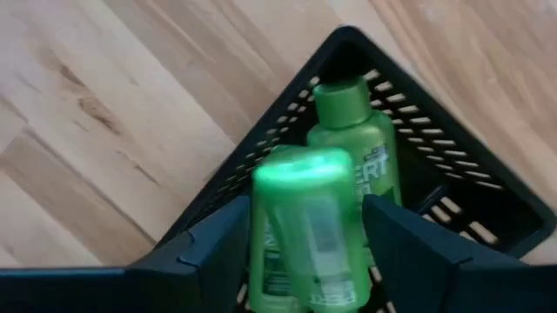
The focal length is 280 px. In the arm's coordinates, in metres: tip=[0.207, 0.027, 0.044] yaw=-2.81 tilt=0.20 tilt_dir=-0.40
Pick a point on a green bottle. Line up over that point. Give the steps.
Green bottle: pixel (305, 229)
Where the gripper would land: (311, 203)
Offset right in the image ≈ -0.002 m
Offset up in the image ≈ -0.010 m
Image right, in the arm's axes = (cos(yaw), sin(yaw)) = (cos(-2.81), sin(-2.81)) = (-0.946, -0.326)
Image up, in the arm's axes = (-sin(yaw), cos(yaw)) = (0.326, -0.946)
Move = offset right × image right + offset up × image up = -0.002 × (-0.946, -0.326) + (-0.010) × (0.326, -0.946) = (-0.001, 0.010) m
Target = tip + move = (0.207, 0.027) + (-0.001, 0.010) = (0.206, 0.037) m
Length of the move = √((-0.001)² + 0.010²) = 0.010 m
Lined up before moving (within 0.02 m)? 0.010 < 0.02, so yes
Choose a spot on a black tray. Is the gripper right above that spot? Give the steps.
Black tray: pixel (487, 196)
Where the gripper would land: (311, 203)
Offset right in the image ≈ 0.076 m
Offset up in the image ≈ -0.002 m
Image right, in the arm's axes = (cos(yaw), sin(yaw)) = (cos(-2.81), sin(-2.81)) = (-0.946, -0.326)
Image up, in the arm's axes = (-sin(yaw), cos(yaw)) = (0.326, -0.946)
Move = offset right × image right + offset up × image up = 0.076 × (-0.946, -0.326) + (-0.002) × (0.326, -0.946) = (-0.073, -0.023) m
Target = tip + move = (0.207, 0.027) + (-0.073, -0.023) = (0.134, 0.004) m
Length of the move = √((-0.073)² + (-0.023)²) = 0.077 m
Lined up (within 0.02 m)? 0.077 ≥ 0.02, so no
